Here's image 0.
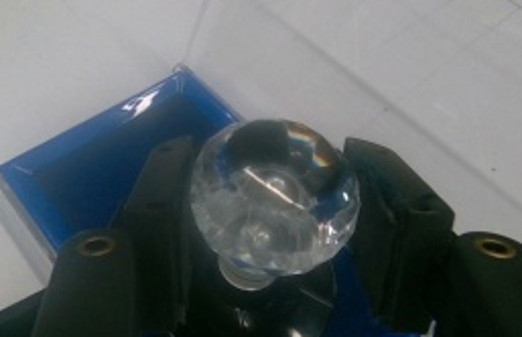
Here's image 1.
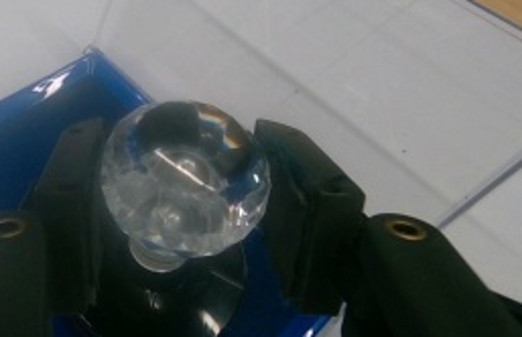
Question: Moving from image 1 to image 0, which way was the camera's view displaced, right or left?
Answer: Left.

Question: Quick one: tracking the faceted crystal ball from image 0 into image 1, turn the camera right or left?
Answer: Left.

